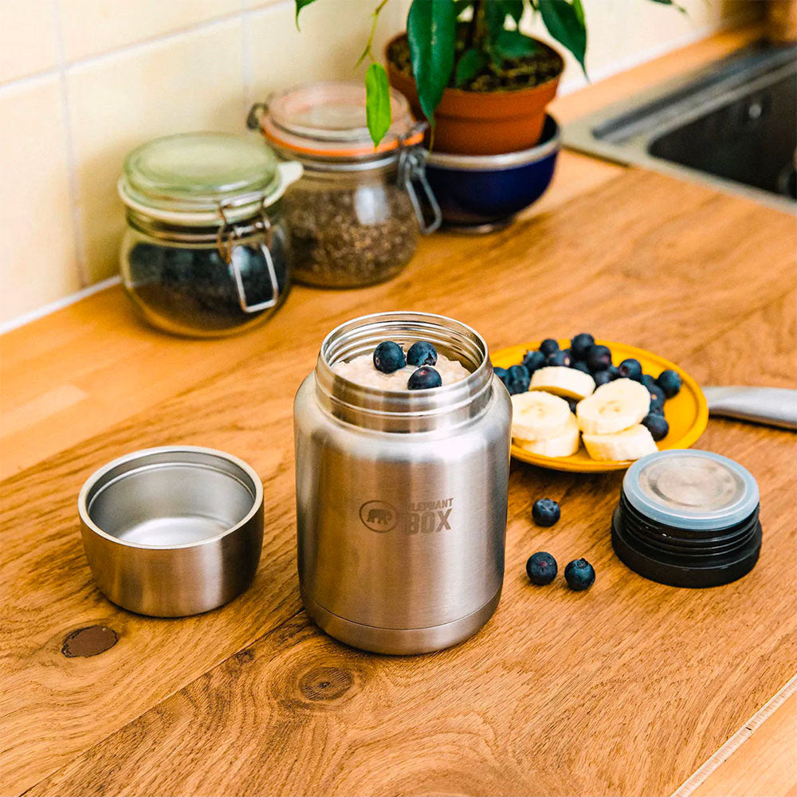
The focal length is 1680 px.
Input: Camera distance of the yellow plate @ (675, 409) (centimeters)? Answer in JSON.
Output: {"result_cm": 89.9}
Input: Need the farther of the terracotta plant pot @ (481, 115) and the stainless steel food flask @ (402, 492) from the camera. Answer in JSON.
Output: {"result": "terracotta plant pot"}
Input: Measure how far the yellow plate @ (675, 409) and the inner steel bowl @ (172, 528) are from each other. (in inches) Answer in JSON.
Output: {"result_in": 10.9}
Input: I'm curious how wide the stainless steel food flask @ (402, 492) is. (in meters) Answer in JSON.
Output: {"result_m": 0.090}
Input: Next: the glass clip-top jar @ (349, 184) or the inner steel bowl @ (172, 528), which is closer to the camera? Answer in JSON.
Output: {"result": "inner steel bowl"}
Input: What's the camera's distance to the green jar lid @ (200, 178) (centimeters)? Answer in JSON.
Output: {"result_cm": 92.8}
